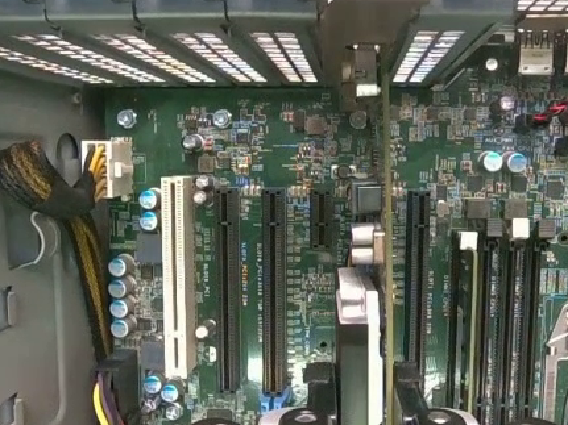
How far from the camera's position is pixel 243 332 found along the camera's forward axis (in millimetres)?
235

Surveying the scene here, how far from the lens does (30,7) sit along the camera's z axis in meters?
0.12

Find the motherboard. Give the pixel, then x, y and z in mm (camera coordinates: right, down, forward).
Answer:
(546, 211), at (112, -1, 212)

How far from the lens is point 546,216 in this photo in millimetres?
212

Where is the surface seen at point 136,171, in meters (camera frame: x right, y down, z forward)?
(-0.064, -0.018, 0.235)

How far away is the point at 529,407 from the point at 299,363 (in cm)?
10.3

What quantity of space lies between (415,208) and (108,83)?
136mm

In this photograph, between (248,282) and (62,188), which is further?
(248,282)

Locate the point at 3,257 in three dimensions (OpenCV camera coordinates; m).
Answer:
(-0.094, 0.015, 0.184)

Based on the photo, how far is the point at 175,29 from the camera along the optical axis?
0.13 m

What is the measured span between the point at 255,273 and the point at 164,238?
1.63 inches

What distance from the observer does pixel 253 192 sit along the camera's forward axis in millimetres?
229

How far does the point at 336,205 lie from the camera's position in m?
0.22

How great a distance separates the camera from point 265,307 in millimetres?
232

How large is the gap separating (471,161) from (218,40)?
0.13 metres

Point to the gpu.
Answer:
[360, 304]

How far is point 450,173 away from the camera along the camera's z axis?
0.22m

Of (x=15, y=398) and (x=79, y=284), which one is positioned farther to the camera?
(x=79, y=284)
